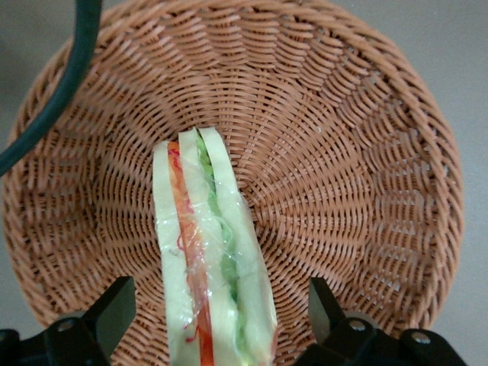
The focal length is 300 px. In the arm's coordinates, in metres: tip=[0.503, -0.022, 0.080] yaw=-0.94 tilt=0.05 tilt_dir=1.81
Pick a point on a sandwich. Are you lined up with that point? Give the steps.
Sandwich: pixel (210, 260)
Spot straight below the gripper: (224, 281)
Offset right in the picture ~ -0.005 m
Offset up in the picture ~ 0.019 m
Picture right, in the arm's axes = (cos(yaw), sin(yaw)) = (cos(-0.94), sin(-0.94)) = (0.590, -0.808)
Picture up, in the arm's axes = (-sin(yaw), cos(yaw)) = (0.808, 0.590)
Move = offset right * picture right + offset up * picture up = -0.005 * (0.590, -0.808) + 0.019 * (0.808, 0.590) = (0.012, 0.015) m
Target = tip + move = (0.503, -0.022) + (0.012, 0.015) = (0.515, -0.007) m
Distance to move = sqrt(0.012**2 + 0.015**2) = 0.019 m
Lined up (within 0.02 m)? 0.019 < 0.02, so yes
